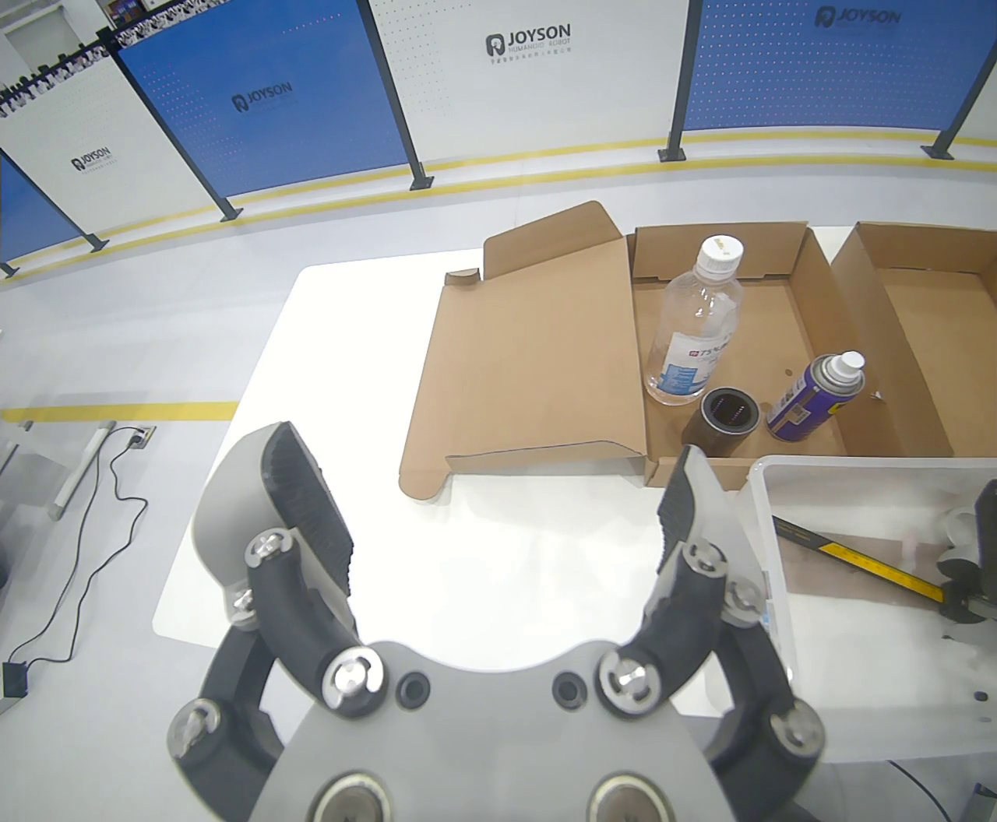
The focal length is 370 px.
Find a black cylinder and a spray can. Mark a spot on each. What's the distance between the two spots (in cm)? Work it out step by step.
Black cylinder: pixel (729, 421), depth ≈ 34.3 cm
Spray can: pixel (812, 392), depth ≈ 31.3 cm
Offset across the image ≈ 6.3 cm
Depth offset = 34.3 - 31.3 = 3.0 cm
Total distance = √(offset across the image² + depth offset²) = √(6.3² + 3.0²) = 7.0 cm
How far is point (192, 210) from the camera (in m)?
2.64
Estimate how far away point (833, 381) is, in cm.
29.6
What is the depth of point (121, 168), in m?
2.33
